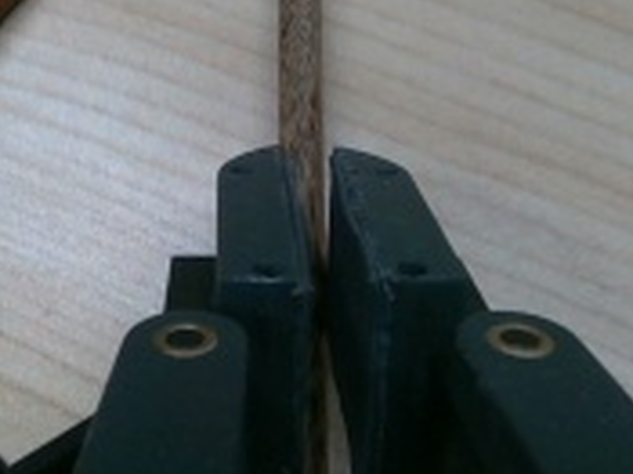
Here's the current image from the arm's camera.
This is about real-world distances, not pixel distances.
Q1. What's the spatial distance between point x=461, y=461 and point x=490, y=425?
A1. Roughly 0.5 in in a straight line.

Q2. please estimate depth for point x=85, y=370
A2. Somewhere near 4.5 in.

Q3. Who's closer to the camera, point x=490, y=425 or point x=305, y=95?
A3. Point x=490, y=425 is closer.

